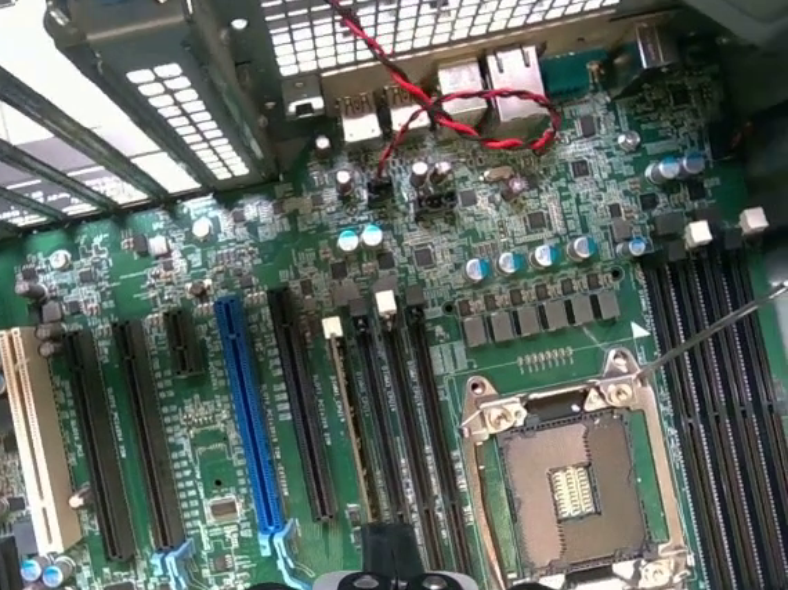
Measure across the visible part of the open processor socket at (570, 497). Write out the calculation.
Real size ≈ 7.7 cm
Opposite edges: (476, 516), (671, 477)
Size in the image = √((671 − 476)² + (516 − 477)²) = 199 px
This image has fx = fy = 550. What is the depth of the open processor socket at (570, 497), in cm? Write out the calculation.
Distance from the camera = focal length × real size / size in the image = 550 × 7.7 / 199 = 21.3 cm
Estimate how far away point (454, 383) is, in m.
0.21
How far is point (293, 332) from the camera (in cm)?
20.4
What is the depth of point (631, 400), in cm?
20.7
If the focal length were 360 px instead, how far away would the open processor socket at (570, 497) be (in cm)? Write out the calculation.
Distance from the camera = focal length × real size / size in the image = 360 × 7.7 / 199 = 13.9 cm
